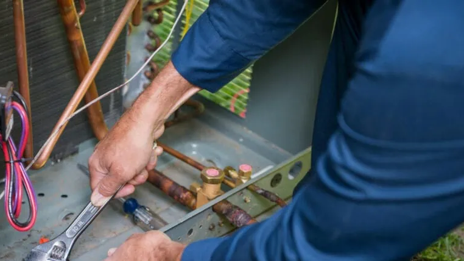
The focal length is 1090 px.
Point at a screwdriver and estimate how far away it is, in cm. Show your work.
Position in the image: (134, 210)
Opposite edges: (77, 166), (160, 228)
Apparent span = √((160 - 77)² + (228 - 166)²) = 104 px
Actual span ≈ 16.2 cm
Depth = focal length × actual span / apparent span = 1090 × 16.2 / 104 = 169.8 cm
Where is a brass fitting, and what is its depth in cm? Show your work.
Position in the image: (209, 185)
Opposite edges: (196, 207), (218, 168)
Apparent span = √((218 - 196)² + (207 - 168)²) = 45 px
Actual span ≈ 7.0 cm
Depth = focal length × actual span / apparent span = 1090 × 7.0 / 45 = 169.6 cm
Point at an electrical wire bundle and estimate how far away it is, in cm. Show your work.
Position in the image: (17, 173)
Opposite edges: (14, 92), (19, 230)
Apparent span = √((19 - 14)² + (230 - 92)²) = 138 px
Actual span ≈ 17.7 cm
Depth = focal length × actual span / apparent span = 1090 × 17.7 / 138 = 139.8 cm
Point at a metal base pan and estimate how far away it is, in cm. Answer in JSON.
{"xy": [112, 222], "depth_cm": 174.1}
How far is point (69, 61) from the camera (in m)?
1.756
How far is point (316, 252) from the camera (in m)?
1.253
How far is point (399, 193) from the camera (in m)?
1.180
